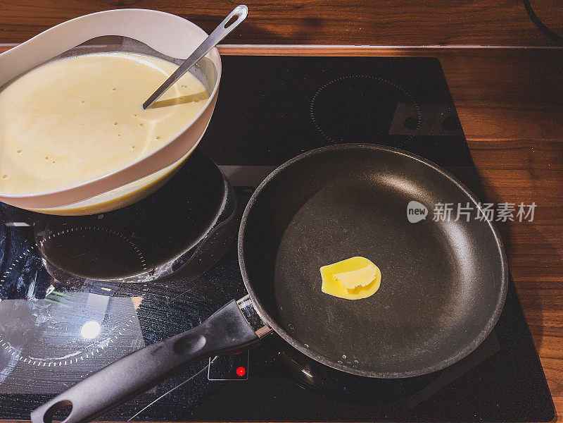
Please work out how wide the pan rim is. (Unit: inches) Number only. 10.6
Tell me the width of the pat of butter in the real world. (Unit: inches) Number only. 1.8
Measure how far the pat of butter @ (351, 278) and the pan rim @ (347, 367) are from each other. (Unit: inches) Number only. 4.8
